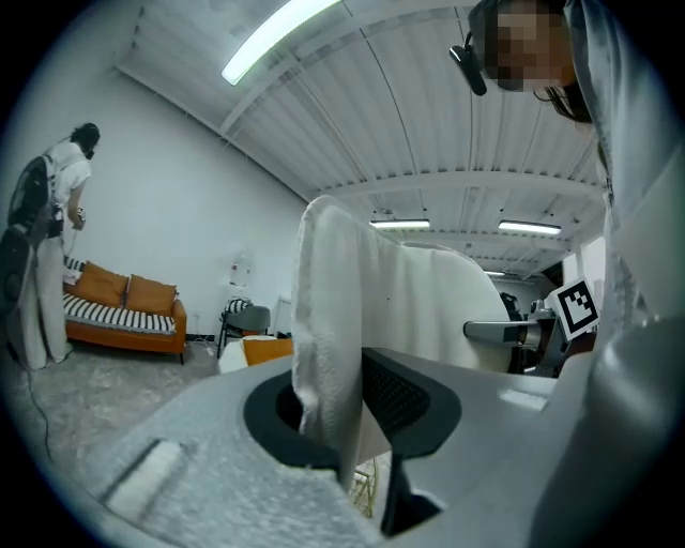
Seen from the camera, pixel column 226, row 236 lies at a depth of 187.2 centimetres.
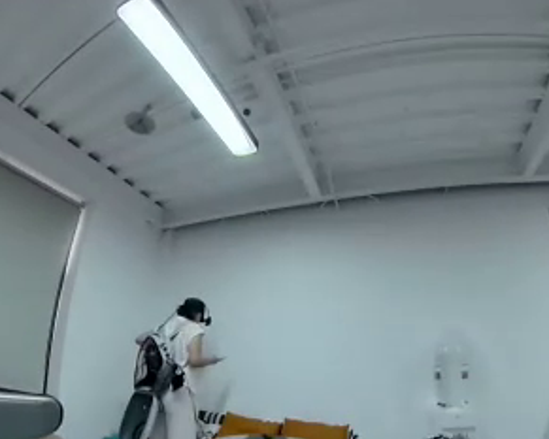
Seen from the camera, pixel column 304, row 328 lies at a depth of 229.3 centimetres.
